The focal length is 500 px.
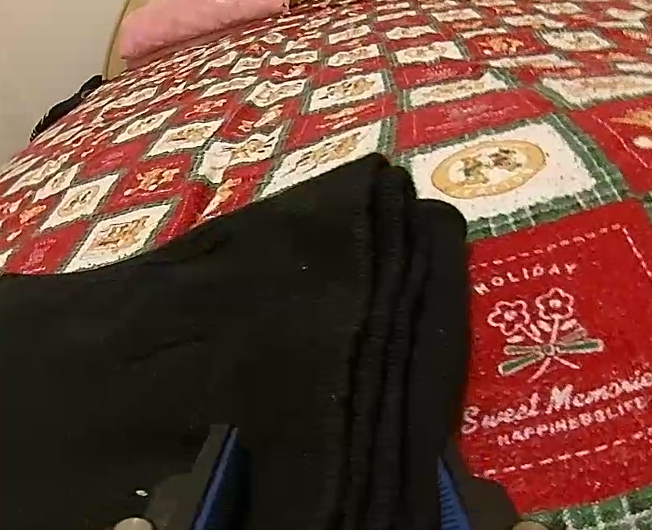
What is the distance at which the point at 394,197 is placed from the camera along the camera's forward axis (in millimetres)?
165

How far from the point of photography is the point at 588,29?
52.9cm

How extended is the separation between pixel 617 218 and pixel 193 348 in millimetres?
144

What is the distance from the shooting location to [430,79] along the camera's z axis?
0.433 m

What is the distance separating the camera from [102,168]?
507mm

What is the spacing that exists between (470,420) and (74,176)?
1.785ft

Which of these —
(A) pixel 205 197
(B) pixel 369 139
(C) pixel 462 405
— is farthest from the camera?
(A) pixel 205 197

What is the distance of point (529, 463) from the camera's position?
4.10 inches

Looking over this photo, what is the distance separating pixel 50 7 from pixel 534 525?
2.362 m

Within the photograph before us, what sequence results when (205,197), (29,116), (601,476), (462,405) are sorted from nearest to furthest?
(601,476) → (462,405) → (205,197) → (29,116)

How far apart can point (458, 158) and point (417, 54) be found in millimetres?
365

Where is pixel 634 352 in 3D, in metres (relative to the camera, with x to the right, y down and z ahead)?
(0.081, 0.022, 0.111)

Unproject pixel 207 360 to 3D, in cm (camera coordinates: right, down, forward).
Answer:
(-3.4, 2.7, 13.7)

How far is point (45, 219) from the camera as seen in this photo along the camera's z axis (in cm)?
44.8

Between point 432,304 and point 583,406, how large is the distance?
5.3cm

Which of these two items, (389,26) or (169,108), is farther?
(389,26)

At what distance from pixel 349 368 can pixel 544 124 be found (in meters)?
0.171

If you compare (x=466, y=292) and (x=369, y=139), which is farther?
(x=369, y=139)

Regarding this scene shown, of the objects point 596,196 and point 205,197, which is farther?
point 205,197

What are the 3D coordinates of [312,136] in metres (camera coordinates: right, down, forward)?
(-0.010, -0.099, 0.375)

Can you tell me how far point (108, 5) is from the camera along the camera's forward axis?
170.5 cm

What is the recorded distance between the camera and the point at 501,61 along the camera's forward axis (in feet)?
1.456

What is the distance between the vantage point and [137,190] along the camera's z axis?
16.56 inches
